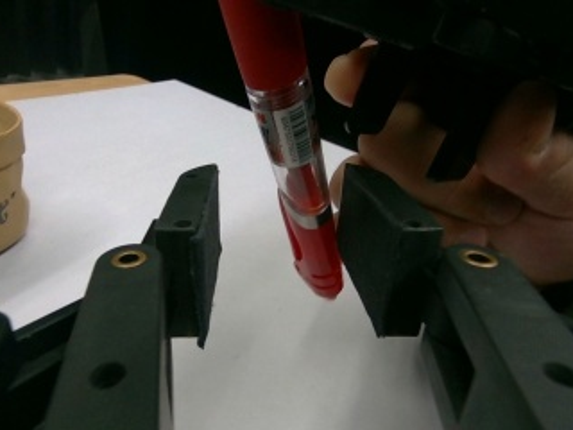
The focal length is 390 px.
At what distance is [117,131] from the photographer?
1.329 feet

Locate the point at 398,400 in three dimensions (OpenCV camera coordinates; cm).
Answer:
(6.0, 10.0, 21.4)

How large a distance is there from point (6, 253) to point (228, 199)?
0.177 m

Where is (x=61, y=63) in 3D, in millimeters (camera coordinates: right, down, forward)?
(-1444, -974, 2368)

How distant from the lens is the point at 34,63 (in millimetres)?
2201

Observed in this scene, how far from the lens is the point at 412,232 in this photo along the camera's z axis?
82 millimetres

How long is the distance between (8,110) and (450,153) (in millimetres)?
230

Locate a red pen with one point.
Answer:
(289, 169)

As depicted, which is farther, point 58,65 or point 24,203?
point 58,65

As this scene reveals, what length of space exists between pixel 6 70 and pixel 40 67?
218 mm

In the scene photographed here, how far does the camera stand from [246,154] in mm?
447

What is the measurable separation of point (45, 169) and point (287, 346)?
246mm

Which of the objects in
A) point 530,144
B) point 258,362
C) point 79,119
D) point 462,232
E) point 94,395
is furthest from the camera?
point 79,119

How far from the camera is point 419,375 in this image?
0.234 meters

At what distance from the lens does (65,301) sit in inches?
8.00

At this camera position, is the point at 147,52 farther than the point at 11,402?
Yes

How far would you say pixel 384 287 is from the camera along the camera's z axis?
0.293 feet

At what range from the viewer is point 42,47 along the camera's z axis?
219.7 centimetres
